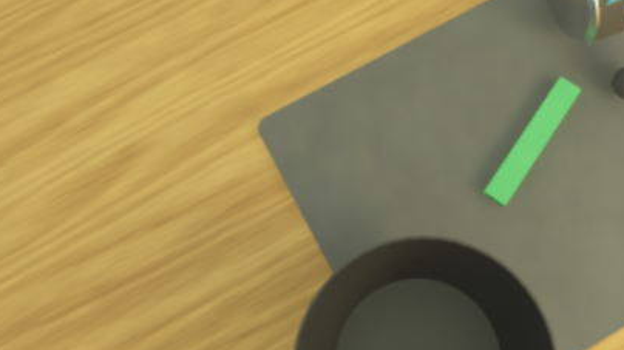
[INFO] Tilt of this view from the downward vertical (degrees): 12 deg
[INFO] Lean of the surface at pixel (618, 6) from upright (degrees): 38 deg
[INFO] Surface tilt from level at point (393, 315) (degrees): 0 deg
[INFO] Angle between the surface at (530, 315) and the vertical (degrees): 9 deg
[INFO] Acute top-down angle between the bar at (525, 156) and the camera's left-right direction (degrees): 54 deg
